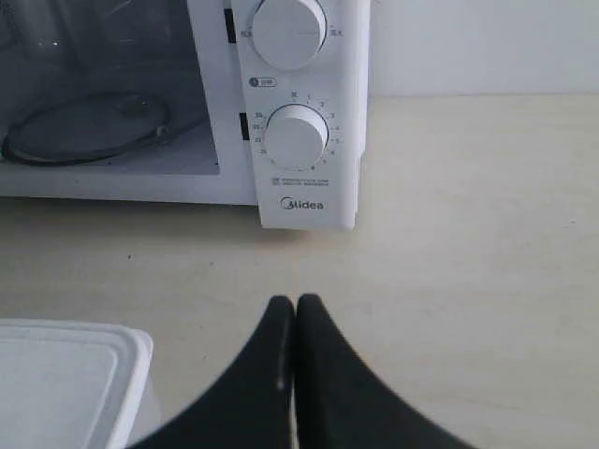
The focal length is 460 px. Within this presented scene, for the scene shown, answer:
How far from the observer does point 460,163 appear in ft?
1.64

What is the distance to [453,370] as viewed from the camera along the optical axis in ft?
0.98

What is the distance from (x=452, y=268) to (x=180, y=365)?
220mm

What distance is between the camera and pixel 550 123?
55.5 centimetres

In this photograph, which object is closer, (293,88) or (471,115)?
(293,88)

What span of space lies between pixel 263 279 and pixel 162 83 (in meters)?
0.33

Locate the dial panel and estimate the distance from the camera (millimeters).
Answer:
(298,138), 323 millimeters

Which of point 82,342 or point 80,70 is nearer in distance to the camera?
point 82,342

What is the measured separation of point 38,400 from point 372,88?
0.54m

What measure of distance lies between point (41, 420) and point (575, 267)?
37.2 centimetres

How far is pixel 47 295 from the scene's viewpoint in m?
0.38

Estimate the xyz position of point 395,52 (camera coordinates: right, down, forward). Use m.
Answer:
(0.128, -0.202, 0.612)

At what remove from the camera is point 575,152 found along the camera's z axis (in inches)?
19.59

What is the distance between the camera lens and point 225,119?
378 mm

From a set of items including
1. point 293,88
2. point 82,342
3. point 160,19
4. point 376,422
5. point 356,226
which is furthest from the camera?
point 160,19

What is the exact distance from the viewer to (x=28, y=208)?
487 mm

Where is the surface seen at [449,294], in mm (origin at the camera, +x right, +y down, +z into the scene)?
(115, 67, 351)

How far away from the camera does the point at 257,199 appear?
0.38 metres
